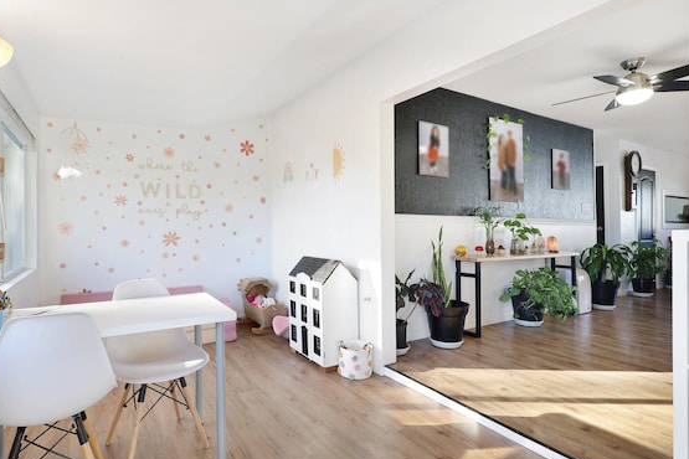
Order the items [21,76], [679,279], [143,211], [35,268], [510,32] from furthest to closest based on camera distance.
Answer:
[143,211] > [35,268] > [21,76] > [510,32] > [679,279]

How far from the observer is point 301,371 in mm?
3029

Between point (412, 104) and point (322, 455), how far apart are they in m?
2.93

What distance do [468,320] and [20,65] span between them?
4.16 metres

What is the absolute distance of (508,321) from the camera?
4.40m

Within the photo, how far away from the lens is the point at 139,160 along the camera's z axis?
3996 millimetres

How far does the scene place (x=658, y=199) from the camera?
276 inches

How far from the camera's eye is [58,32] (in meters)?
2.11

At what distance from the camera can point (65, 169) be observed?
11.9 feet

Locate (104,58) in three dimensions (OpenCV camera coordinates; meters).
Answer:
(-1.50, -1.06, 2.47)

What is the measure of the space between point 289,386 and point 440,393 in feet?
3.26

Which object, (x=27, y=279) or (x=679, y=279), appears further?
(x=27, y=279)

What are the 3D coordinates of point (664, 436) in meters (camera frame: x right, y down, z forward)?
(1.59, 1.03, 2.08)

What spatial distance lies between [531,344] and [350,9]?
3072mm

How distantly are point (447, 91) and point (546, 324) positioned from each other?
2.62 meters

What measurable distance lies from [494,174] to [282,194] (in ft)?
7.47

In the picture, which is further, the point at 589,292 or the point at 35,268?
the point at 589,292

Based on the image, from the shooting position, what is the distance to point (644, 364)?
315 cm

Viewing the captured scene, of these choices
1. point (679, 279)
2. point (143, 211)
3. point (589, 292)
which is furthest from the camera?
point (589, 292)

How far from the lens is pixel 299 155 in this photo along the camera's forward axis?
4056 mm

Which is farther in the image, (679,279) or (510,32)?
(510,32)

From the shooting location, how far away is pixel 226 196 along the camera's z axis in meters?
4.45

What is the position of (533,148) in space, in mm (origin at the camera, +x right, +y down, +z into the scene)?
(2160, -933, 4777)
